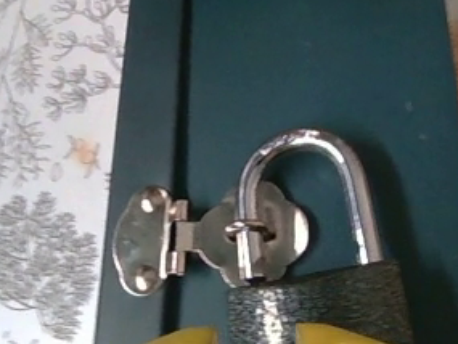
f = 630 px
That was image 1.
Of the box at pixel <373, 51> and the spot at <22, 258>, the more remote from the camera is the spot at <22, 258>.
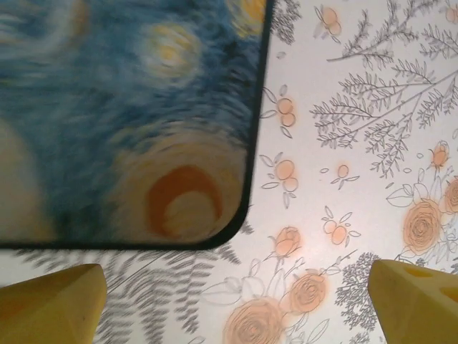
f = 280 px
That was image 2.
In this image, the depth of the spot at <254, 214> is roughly 16.3 cm.
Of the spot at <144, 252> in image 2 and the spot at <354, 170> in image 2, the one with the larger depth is the spot at <354, 170> in image 2.
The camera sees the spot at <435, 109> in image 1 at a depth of 12.1 cm.
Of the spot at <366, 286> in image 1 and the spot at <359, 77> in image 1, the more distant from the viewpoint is the spot at <359, 77> in image 1.
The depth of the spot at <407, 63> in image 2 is 18.9 cm.
